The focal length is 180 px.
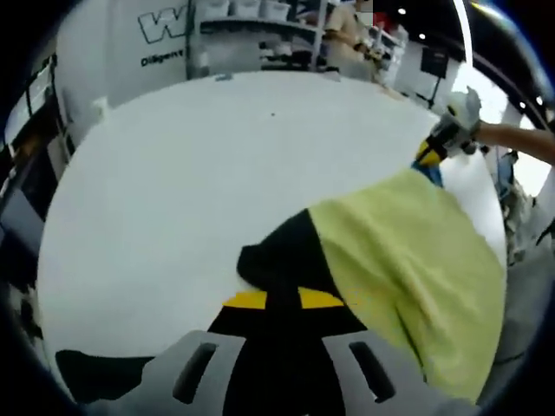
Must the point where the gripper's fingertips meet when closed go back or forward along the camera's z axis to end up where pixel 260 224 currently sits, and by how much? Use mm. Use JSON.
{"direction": "forward", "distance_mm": 42}

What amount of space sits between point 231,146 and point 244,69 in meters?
1.567

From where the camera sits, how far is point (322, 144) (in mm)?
275

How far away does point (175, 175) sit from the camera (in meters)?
0.197

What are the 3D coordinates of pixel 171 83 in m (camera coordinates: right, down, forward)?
(-1.367, -1.548, 1.597)

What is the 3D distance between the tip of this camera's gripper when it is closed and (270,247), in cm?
2.7

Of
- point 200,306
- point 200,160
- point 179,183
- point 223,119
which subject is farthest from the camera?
point 223,119

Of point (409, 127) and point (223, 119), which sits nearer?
point (223, 119)

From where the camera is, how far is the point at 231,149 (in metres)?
0.240

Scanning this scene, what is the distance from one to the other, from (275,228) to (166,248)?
0.102 m

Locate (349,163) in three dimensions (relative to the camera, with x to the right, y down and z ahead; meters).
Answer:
(0.099, -0.065, 0.249)

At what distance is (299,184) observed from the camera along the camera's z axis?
0.207 meters

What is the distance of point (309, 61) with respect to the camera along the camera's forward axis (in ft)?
6.108

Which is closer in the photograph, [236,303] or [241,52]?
[236,303]

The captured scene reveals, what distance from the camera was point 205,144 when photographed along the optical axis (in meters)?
0.245

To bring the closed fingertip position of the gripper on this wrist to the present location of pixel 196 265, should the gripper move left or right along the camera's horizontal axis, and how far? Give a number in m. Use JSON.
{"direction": "left", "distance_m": 0.066}

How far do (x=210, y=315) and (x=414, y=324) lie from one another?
0.158 m

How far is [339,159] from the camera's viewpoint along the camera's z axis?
251 millimetres

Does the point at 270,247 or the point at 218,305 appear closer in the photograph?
the point at 218,305

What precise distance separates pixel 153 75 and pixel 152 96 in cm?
182.0

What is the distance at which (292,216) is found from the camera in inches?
6.36

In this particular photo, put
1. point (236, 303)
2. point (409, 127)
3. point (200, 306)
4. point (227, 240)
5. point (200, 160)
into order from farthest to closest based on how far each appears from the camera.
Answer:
point (409, 127) → point (200, 160) → point (227, 240) → point (200, 306) → point (236, 303)

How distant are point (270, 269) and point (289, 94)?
1.620ft

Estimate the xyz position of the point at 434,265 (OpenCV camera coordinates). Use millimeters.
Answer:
(168, 63, 142)

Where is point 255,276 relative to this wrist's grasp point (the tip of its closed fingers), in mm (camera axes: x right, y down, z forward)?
(-16, -1, 3)

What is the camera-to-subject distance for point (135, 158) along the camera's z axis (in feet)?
0.709

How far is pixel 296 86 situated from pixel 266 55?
1866mm
